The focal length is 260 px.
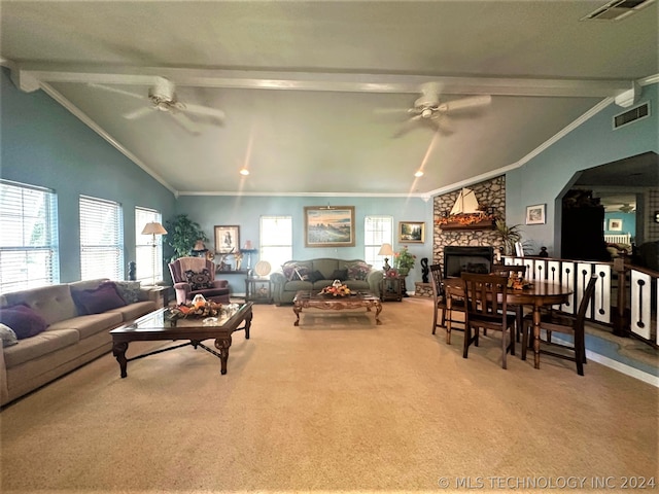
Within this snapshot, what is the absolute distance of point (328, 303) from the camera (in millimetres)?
4277

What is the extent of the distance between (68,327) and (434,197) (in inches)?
285

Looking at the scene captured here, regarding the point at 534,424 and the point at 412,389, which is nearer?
the point at 534,424

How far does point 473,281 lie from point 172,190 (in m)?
6.80

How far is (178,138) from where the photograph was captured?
4.55m

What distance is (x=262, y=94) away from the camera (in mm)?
3523

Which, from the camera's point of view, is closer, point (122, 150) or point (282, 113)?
point (282, 113)

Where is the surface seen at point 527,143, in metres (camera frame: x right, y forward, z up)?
(3.40, 4.54, 1.77)

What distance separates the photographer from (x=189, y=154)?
200 inches

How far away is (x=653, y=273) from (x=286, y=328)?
4.37 metres

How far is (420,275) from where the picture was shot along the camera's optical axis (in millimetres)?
7086

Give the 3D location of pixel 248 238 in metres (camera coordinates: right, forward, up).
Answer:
(-2.10, 6.89, 0.23)

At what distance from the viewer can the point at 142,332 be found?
2.63m

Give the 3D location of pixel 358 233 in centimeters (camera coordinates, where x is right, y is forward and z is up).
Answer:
(78, 705, 37)

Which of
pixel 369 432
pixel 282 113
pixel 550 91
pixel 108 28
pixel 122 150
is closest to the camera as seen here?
pixel 369 432

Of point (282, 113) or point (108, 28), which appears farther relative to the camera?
point (282, 113)

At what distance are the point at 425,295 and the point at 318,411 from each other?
5.22m

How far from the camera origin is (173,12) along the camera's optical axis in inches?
87.0

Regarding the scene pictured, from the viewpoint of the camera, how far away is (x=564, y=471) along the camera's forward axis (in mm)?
1557

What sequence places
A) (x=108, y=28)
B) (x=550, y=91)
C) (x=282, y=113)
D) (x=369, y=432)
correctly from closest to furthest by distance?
(x=369, y=432) < (x=108, y=28) < (x=550, y=91) < (x=282, y=113)

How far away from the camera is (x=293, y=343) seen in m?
3.57

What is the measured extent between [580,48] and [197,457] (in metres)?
4.73

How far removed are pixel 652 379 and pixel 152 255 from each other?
7744mm
